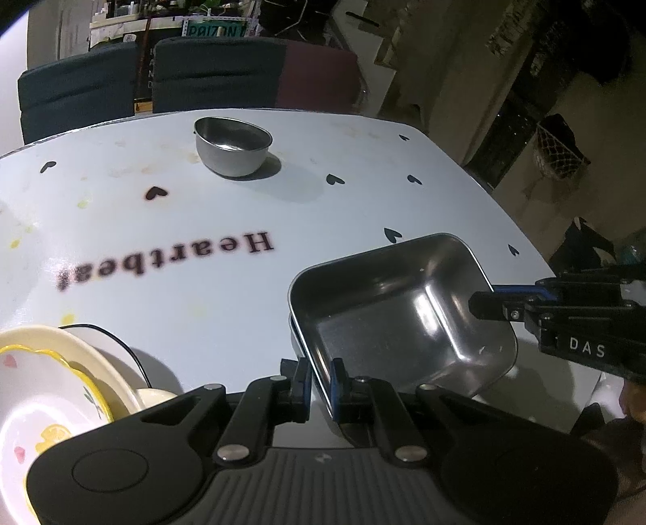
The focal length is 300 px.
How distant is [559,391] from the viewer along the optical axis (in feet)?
0.900

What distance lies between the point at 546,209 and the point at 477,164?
86.3 centimetres

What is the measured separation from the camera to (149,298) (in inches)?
8.35

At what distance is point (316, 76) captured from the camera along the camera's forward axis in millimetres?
1499

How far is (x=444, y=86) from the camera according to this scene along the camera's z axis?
7.072ft

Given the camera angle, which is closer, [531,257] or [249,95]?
[531,257]

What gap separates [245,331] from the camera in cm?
22.3

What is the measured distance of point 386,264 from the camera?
170 mm

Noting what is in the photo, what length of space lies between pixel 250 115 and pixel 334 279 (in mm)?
432

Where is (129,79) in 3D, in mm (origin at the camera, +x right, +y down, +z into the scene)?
(-498, -552, 501)

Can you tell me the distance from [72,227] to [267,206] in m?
0.216

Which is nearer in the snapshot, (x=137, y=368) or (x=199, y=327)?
(x=137, y=368)

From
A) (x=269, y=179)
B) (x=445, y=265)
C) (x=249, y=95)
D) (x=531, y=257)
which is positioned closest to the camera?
(x=445, y=265)

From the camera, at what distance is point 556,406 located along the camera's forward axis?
0.852ft

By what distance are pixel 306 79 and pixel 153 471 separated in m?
1.969

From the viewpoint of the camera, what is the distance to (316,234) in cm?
30.5

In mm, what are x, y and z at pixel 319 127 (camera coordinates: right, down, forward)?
(-6, -293, 472)

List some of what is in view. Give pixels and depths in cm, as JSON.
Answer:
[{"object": "white table", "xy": [201, 282], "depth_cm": 23.5}, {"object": "round steel bowl", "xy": [232, 151], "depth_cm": 27.8}, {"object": "rectangular steel tray", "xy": [403, 315], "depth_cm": 18.4}]
